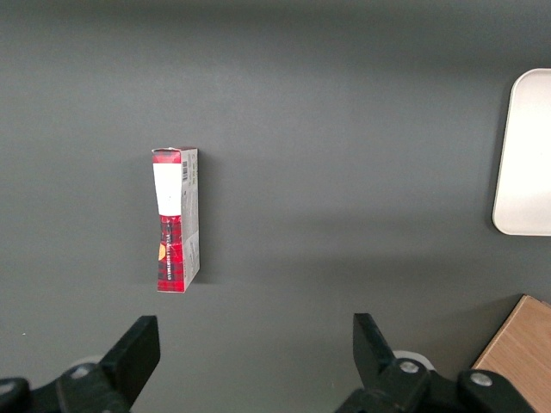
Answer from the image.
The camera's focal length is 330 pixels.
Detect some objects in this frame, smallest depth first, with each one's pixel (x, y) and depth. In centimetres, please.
red and white box: [175, 169], 43.0 cm
brown wooden block: [520, 351], 53.3 cm
white tray: [523, 203], 54.1 cm

